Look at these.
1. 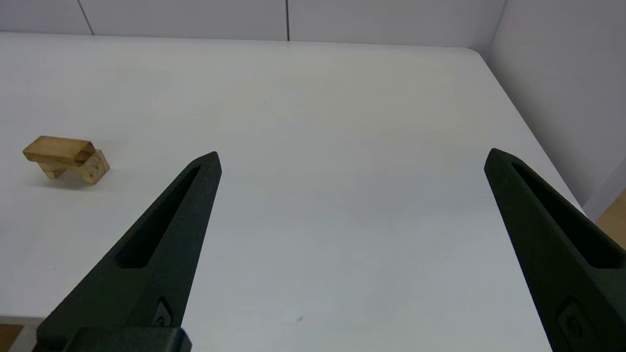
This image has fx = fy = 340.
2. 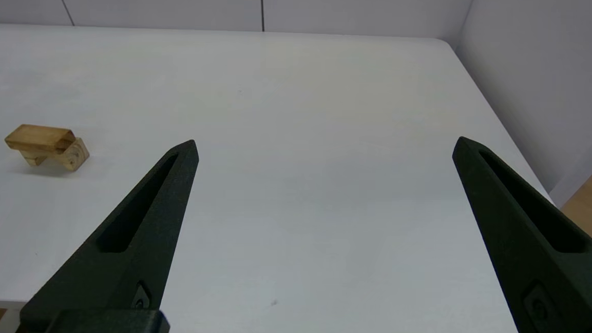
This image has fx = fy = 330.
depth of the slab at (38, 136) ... 34.8 centimetres
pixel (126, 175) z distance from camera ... 37.4 centimetres
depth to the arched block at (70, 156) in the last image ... 36.4 centimetres
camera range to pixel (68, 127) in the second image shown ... 43.8 centimetres
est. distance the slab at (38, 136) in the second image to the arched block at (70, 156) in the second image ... 3.5 centimetres
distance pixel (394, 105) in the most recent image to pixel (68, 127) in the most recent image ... 45.4 centimetres
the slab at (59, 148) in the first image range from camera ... 35.7 centimetres
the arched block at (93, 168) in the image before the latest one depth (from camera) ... 37.5 centimetres
